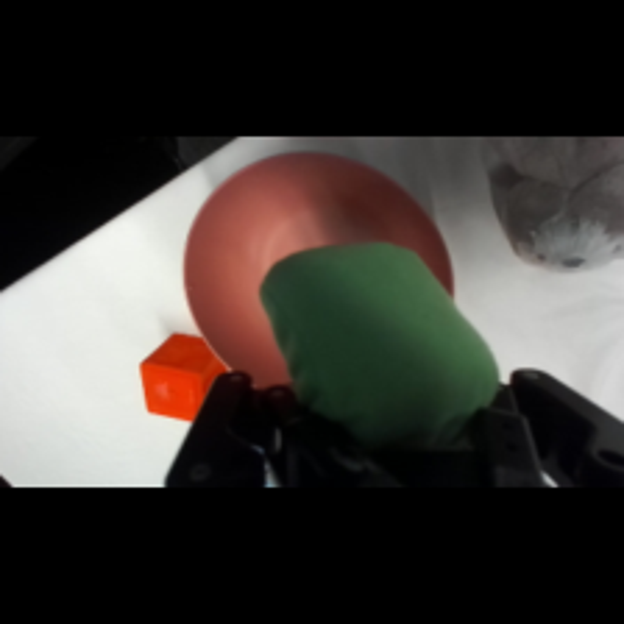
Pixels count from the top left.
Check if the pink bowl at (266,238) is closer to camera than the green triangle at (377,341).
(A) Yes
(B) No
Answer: (B) No
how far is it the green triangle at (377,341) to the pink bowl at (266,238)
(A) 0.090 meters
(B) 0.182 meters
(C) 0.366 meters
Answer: (B) 0.182 meters
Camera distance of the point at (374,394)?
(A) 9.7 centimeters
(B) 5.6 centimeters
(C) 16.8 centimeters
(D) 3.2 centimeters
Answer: (A) 9.7 centimeters
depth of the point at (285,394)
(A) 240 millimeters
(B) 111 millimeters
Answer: (B) 111 millimeters
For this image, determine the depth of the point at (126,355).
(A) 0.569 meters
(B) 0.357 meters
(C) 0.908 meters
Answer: (B) 0.357 meters
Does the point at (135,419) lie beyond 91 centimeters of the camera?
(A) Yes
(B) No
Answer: (B) No
